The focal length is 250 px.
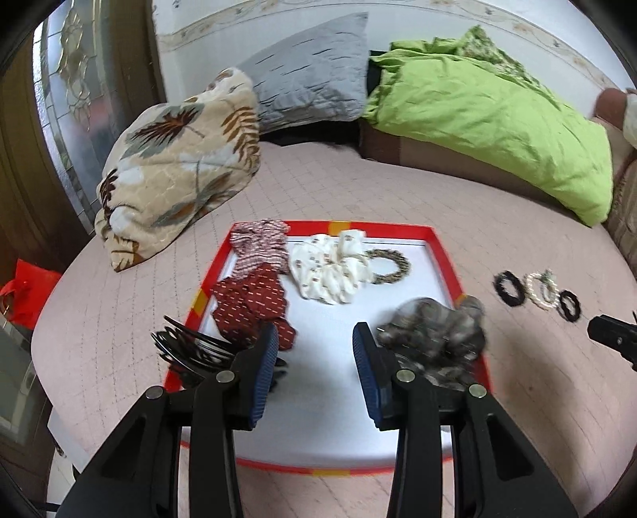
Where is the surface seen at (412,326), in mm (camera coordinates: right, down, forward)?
(72, 45, 172)

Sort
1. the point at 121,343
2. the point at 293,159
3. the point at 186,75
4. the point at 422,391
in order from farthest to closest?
the point at 186,75 → the point at 293,159 → the point at 121,343 → the point at 422,391

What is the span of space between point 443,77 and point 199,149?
502 millimetres

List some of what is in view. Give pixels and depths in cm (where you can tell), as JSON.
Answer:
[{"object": "leopard-print band", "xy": [389, 265]}, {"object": "tray", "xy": [446, 254]}, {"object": "checked scrunchie", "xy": [260, 243], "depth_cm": 27.0}, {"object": "grey gauzy scrunchie", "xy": [434, 339], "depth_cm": 16.1}]

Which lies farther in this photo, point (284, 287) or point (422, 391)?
point (284, 287)

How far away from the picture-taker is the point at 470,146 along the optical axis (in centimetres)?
39.3

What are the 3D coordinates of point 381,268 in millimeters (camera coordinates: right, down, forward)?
(74, 1, 276)

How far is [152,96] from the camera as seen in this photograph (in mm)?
686

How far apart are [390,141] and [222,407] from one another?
0.61 m

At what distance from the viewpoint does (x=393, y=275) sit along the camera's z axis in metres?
0.26

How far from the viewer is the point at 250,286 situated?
0.740ft

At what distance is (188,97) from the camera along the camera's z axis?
823 mm

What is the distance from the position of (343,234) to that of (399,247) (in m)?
0.09

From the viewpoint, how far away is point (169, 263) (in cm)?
30.8

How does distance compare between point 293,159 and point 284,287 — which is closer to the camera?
point 284,287

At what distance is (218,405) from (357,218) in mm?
333

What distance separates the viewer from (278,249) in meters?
0.27

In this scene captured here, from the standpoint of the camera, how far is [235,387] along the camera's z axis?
7.2cm
